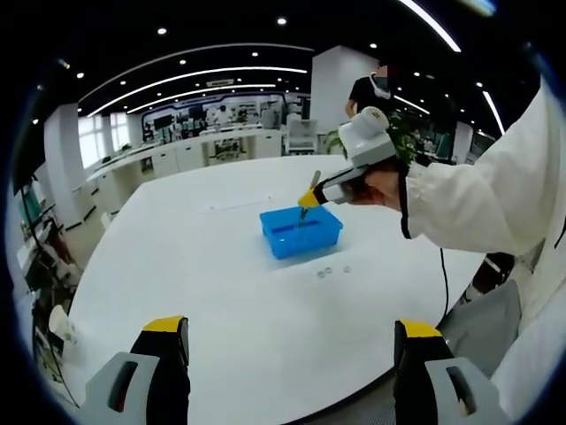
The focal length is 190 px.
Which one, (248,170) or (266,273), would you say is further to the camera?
(248,170)

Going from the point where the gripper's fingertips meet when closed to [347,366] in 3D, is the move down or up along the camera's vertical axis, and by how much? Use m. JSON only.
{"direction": "down", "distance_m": 0.139}

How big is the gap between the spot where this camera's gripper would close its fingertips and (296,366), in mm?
166

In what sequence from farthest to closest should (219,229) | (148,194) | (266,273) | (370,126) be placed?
(148,194) > (219,229) > (266,273) > (370,126)

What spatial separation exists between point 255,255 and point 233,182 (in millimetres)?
471

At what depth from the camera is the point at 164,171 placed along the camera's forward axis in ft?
6.711

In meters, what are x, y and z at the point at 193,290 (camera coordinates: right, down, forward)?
(-0.193, 0.118, 0.309)

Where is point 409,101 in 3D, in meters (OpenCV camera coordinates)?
(3.267, -3.600, 3.578)

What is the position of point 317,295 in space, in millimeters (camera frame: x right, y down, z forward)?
(44, 118, 320)

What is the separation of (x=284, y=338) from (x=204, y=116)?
5490 mm

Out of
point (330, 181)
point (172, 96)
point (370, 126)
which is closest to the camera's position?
point (370, 126)

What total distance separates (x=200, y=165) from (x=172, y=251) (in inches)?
90.33

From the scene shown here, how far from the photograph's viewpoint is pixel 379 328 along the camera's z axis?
259 millimetres

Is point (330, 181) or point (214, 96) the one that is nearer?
point (330, 181)

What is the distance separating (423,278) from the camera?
1.122ft

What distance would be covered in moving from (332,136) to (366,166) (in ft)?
1.960

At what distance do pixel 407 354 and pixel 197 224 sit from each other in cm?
54.6

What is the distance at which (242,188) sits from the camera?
0.705 m

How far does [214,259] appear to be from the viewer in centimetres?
38.1

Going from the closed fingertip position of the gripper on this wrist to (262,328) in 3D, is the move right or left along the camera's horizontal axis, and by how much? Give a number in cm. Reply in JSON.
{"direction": "left", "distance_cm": 5.3}

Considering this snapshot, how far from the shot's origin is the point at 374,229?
49.4cm

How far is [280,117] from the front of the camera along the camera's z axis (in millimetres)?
2974

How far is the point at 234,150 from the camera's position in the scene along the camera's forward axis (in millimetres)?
4030

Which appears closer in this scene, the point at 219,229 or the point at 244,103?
the point at 219,229

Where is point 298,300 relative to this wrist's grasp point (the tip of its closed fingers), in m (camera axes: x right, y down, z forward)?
(0.005, 0.065, 0.195)

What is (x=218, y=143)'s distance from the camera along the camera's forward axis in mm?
3828

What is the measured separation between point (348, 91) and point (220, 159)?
3.023 m
